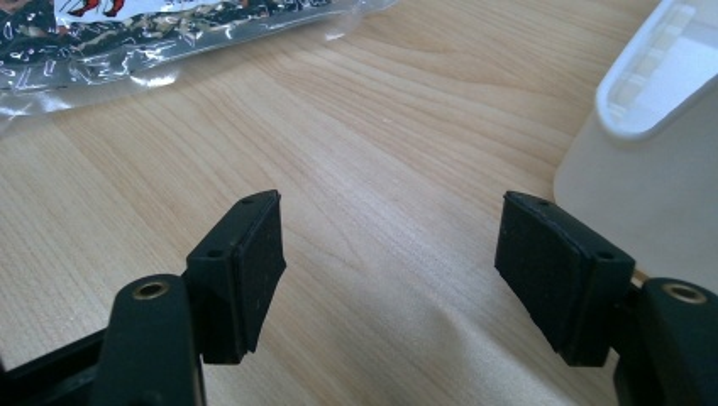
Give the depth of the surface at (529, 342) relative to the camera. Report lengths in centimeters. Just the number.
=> 12.2
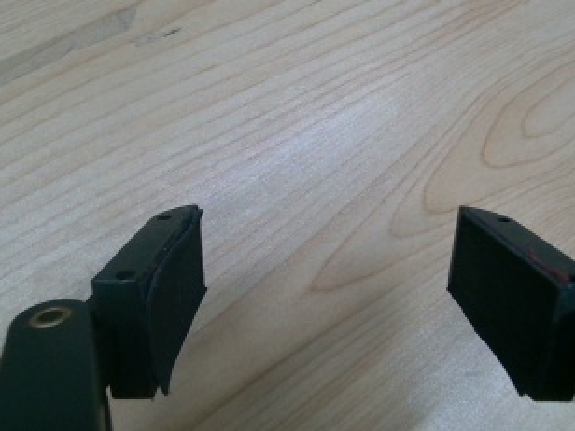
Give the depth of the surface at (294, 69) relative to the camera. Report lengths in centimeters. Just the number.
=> 14.8
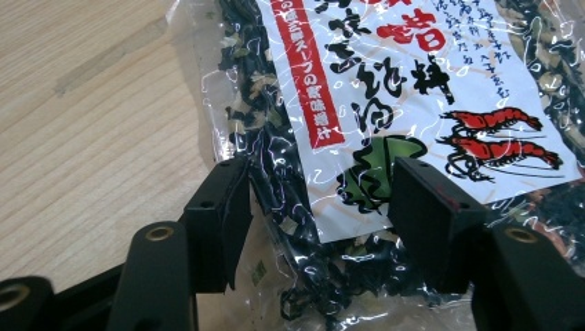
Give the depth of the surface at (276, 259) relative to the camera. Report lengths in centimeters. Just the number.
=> 9.9
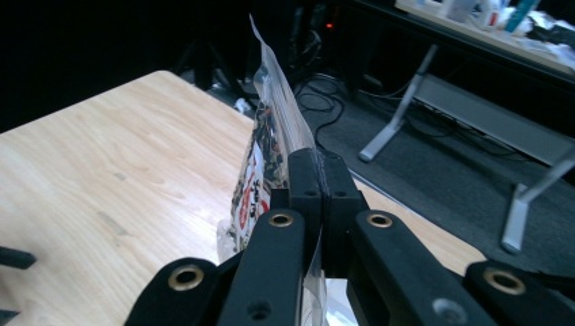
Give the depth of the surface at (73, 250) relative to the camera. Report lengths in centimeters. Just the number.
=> 39.7
